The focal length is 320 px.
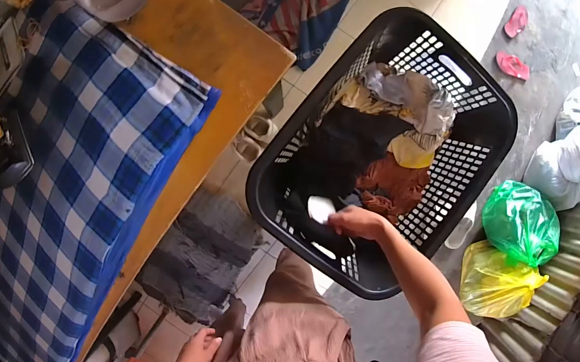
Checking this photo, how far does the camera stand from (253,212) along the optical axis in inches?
23.84

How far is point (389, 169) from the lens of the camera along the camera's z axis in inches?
30.86

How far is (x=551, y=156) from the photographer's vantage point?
1.043 metres

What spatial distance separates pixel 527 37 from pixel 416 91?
1009 millimetres

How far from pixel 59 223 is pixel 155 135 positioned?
0.271 metres

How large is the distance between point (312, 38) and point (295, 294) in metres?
0.917

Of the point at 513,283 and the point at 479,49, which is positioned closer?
the point at 513,283

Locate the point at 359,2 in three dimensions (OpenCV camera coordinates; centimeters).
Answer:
(27.3, -69.8, 111.1)

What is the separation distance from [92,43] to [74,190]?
25.5 centimetres

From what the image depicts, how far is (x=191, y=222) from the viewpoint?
1188 millimetres

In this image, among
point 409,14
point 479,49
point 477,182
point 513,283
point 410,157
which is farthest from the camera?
point 479,49

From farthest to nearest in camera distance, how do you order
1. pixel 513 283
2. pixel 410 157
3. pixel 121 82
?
1. pixel 513 283
2. pixel 410 157
3. pixel 121 82

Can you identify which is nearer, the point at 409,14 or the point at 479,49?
the point at 409,14

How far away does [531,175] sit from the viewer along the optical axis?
113.6cm

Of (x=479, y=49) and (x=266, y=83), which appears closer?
(x=266, y=83)

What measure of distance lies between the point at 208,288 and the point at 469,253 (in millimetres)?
1102

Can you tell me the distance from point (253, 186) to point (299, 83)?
679 mm

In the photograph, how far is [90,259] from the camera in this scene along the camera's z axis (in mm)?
487

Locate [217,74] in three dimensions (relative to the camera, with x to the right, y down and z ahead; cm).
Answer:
(-11.4, -16.2, 47.3)

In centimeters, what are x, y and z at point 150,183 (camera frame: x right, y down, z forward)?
(-21.9, 1.0, 47.6)

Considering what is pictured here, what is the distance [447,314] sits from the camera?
38.0cm

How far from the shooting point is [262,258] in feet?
4.098

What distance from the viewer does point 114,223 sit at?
481 millimetres
